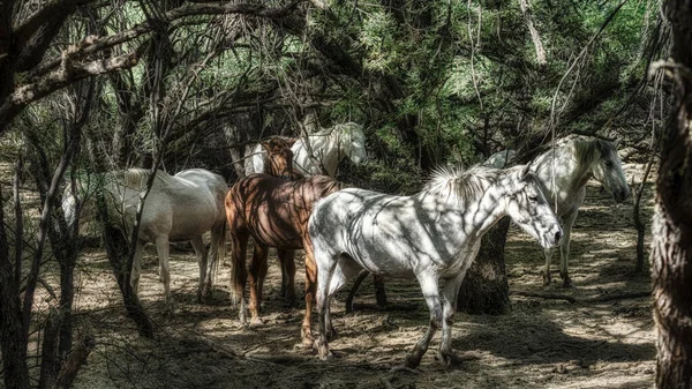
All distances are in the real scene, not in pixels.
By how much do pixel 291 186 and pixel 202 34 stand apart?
2.24m

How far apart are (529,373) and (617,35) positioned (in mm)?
2994

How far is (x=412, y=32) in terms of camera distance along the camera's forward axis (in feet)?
25.3

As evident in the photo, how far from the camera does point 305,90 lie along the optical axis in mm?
7344

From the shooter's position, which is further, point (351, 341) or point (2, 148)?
point (351, 341)

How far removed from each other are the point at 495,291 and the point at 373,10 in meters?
3.16

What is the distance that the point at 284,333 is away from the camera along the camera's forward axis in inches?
346

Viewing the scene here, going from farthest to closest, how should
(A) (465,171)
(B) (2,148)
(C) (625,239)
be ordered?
(C) (625,239) > (A) (465,171) > (B) (2,148)

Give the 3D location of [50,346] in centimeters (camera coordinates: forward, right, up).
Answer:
(569, -194, -100)

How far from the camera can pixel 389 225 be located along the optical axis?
7441 mm

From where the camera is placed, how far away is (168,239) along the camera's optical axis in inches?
382

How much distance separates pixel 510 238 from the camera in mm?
13602

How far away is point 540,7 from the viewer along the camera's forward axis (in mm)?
7840

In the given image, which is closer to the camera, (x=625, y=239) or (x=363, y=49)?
(x=363, y=49)

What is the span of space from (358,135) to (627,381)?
504 centimetres

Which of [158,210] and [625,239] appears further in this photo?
[625,239]

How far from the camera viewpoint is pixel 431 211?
7.36m

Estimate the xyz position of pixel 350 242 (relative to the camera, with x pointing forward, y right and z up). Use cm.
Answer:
(762, 4, -43)

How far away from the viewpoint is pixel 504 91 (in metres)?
8.41

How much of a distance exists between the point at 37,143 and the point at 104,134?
385 cm

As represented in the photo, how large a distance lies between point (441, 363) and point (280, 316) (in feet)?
8.27

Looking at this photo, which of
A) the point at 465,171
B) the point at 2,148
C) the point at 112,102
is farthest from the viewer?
the point at 112,102

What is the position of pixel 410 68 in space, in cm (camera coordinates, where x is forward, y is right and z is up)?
(830, 61, 120)
